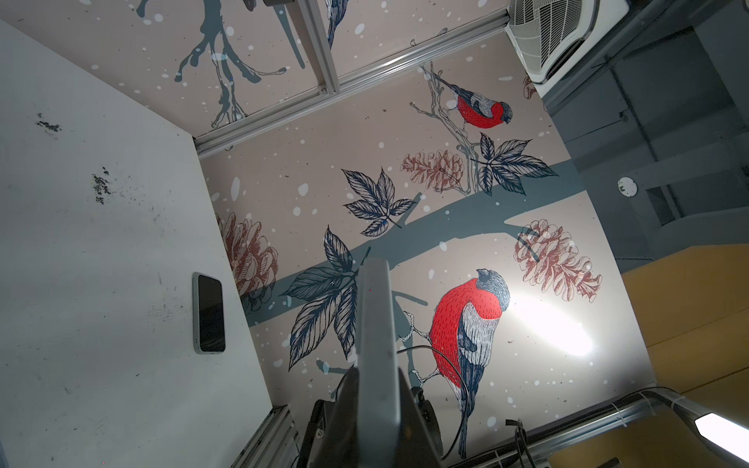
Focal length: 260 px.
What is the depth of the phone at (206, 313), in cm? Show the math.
Physical size ≈ 6.2 cm
Endpoints: (193, 313), (223, 313)
Size in pixels = 223 − 193 = 30 px
Distance = focal length × physical size ÷ size in pixels = 260 × 6.2 ÷ 30 = 53.7 cm
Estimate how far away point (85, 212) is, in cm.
38.0
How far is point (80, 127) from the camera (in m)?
0.418
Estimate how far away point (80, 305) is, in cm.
33.7
